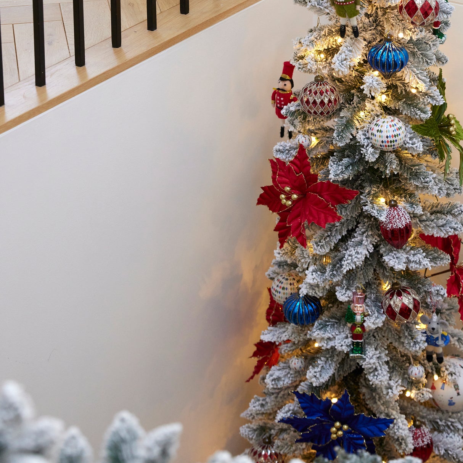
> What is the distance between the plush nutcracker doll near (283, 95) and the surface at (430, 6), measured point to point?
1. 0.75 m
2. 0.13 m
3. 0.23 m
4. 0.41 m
4. 0.41 m
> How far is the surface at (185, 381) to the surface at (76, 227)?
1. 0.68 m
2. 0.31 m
1. 0.68 m
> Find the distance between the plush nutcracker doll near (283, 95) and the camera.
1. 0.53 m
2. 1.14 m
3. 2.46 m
3. 2.46 m
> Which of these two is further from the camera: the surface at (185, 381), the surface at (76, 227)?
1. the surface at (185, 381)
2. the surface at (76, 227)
1. the surface at (185, 381)
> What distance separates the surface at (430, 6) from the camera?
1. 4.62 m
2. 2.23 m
2. 2.23 m
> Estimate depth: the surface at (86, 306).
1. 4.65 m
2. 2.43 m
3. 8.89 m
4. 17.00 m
2. 2.43 m
